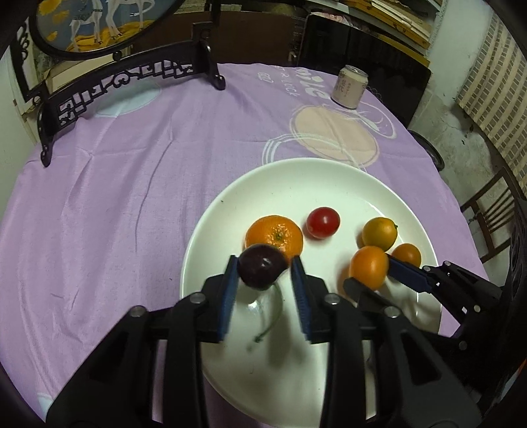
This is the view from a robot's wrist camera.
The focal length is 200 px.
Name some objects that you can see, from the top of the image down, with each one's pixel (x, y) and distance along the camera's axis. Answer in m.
- beverage can: [350, 85]; 0.331 m
- red cherry tomato: [323, 222]; 0.169 m
- white plate: [279, 380]; 0.114 m

